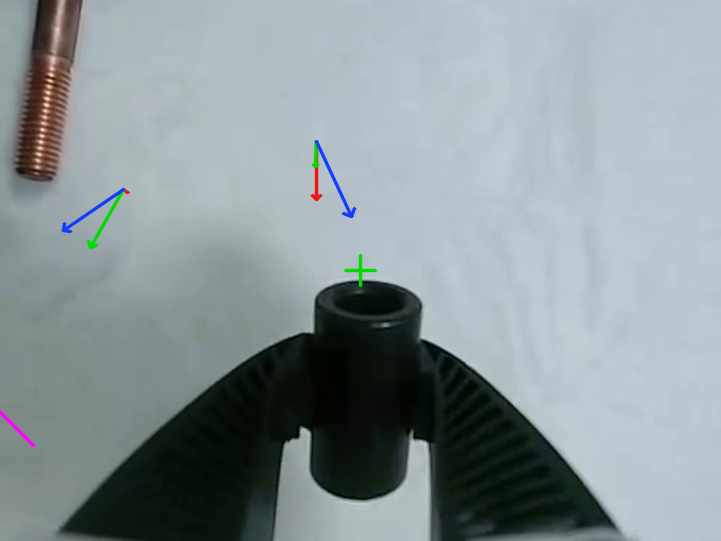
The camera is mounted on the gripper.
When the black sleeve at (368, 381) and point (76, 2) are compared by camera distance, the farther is point (76, 2).
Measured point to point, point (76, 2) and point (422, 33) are 9 centimeters apart.
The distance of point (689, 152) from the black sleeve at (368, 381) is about 12 centimeters.
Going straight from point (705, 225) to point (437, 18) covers 9 centimeters.
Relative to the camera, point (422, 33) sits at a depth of 18 centimeters.
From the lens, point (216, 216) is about 17 centimeters away.
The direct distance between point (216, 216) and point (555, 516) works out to 11 centimeters.
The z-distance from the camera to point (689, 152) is 18 centimeters.
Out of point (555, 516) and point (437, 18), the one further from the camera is point (437, 18).
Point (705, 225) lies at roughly 17 centimeters from the camera.
